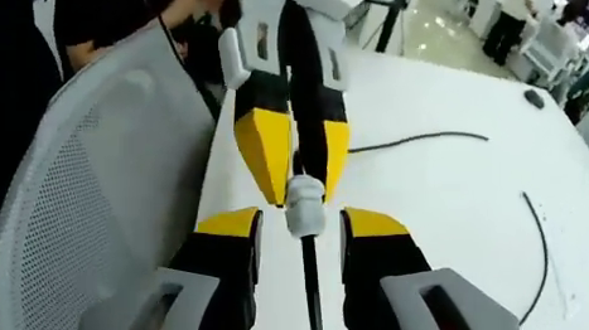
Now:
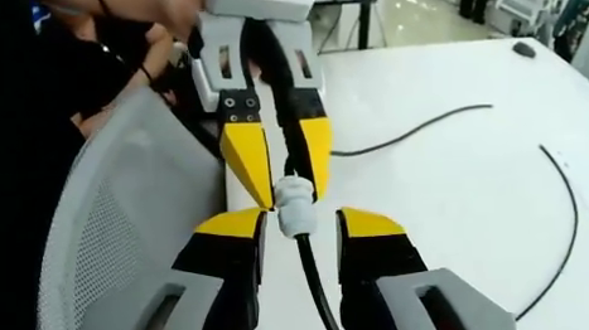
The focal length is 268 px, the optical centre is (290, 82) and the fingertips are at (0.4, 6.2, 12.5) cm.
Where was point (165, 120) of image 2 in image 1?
[171, 68]
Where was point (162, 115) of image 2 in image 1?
[168, 62]
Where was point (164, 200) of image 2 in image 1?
[149, 143]
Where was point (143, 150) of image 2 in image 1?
[141, 92]
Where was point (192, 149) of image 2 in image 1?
[191, 102]
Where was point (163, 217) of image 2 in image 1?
[145, 160]
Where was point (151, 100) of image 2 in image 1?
[161, 44]
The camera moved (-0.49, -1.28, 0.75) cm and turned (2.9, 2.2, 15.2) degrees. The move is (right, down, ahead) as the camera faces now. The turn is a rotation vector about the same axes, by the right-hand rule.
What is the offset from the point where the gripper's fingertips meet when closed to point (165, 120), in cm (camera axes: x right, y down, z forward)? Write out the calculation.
In image 1: (171, 68)
Lens distortion: too large to triangulate
Depth: about 31.8 cm
Right of the camera: about -16.2 cm
Down from the camera: about 4.9 cm
From the fingertips = (right, down, depth) - fingertips = (-16.2, 4.9, 31.8) - (0.4, 6.2, 12.5) = (-16.6, -1.3, 19.3) cm
Between the fingers? no
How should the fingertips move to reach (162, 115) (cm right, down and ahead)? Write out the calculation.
In image 1: (168, 62)
Lens distortion: too large to triangulate
Depth: about 31.4 cm
Right of the camera: about -16.5 cm
Down from the camera: about 4.2 cm
From the fingertips = (right, down, depth) - fingertips = (-16.5, 4.2, 31.4) - (0.4, 6.2, 12.5) = (-16.9, -2.0, 18.9) cm
Between the fingers? no
